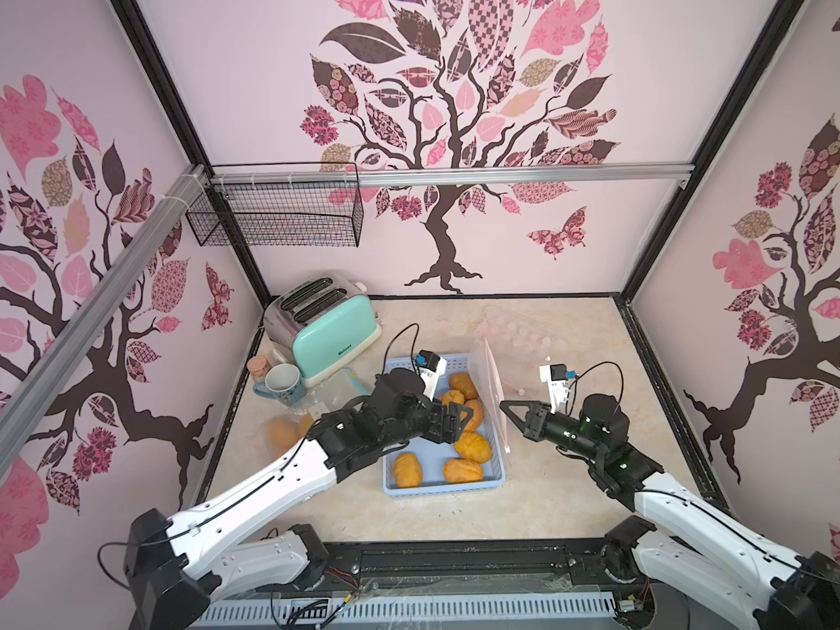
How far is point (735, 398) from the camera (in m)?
0.848
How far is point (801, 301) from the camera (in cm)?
69.6
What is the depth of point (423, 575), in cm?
74.7
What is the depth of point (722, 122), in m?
0.843
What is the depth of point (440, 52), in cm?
76.2
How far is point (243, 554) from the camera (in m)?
0.530
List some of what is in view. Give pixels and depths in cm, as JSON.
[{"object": "white blue ceramic mug", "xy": [283, 383], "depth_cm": 97.3}, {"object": "small pink cup", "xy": [258, 366], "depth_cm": 93.2}, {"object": "mint green silver toaster", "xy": [320, 323], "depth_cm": 92.6}]
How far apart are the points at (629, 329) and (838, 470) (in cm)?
58.2
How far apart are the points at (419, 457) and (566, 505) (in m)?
0.341
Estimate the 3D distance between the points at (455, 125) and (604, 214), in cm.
49.9
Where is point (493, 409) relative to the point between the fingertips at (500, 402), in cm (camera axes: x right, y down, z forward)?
-1.3, 1.2, -0.1
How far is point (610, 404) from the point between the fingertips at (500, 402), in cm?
21.3
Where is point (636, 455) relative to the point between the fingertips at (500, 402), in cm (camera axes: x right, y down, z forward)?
19.6, 5.9, -14.1
